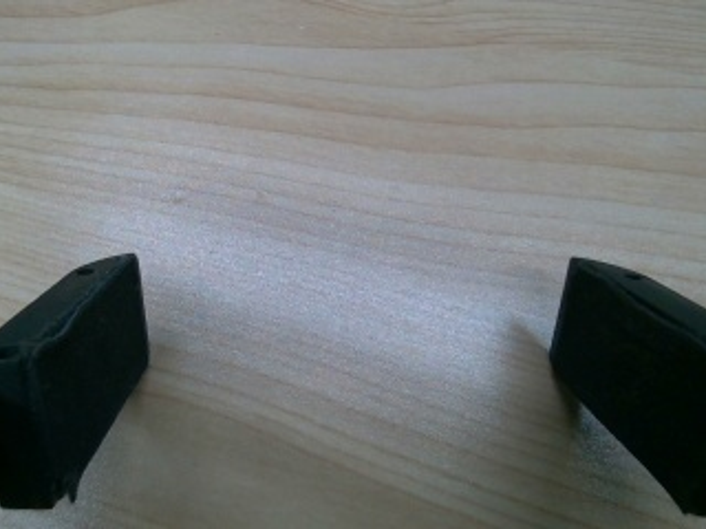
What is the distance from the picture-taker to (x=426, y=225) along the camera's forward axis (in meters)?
0.117

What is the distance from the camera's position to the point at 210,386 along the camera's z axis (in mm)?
96

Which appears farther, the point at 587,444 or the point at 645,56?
the point at 645,56

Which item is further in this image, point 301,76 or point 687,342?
point 301,76

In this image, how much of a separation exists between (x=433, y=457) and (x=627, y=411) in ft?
0.114

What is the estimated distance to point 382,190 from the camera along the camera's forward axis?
0.121 meters

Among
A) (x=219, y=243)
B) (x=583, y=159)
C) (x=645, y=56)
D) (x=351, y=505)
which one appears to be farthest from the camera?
(x=645, y=56)

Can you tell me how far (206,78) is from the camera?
0.133 meters

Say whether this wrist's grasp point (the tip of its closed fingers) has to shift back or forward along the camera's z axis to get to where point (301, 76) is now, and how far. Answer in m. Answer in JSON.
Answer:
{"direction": "forward", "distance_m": 0.023}

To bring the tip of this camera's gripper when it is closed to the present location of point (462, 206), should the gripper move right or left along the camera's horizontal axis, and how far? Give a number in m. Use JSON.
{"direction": "right", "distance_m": 0.028}

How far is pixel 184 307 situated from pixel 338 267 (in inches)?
1.40

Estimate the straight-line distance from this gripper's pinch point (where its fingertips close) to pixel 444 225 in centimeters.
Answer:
2.9

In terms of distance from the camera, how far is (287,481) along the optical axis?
0.293 ft

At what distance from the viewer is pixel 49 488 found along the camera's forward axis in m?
0.060

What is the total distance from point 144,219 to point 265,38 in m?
0.069

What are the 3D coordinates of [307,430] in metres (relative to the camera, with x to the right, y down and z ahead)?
(-0.009, 0.033, 0.094)

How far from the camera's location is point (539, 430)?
9.8cm

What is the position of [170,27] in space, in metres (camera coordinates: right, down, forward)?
(-0.056, -0.073, 0.141)

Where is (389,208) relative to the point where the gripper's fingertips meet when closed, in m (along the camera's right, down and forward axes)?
(0.011, -0.020, 0.006)

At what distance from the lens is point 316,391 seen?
9.7 centimetres

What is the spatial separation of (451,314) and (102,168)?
9.3cm

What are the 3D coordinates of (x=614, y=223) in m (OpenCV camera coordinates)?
(0.063, -0.010, 0.122)

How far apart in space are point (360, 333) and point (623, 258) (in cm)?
6.5

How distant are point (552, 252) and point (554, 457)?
4.6 centimetres

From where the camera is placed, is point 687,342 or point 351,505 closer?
point 687,342

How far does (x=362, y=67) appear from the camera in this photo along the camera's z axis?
0.139 meters

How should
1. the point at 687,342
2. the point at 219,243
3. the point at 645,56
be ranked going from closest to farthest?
1. the point at 687,342
2. the point at 219,243
3. the point at 645,56
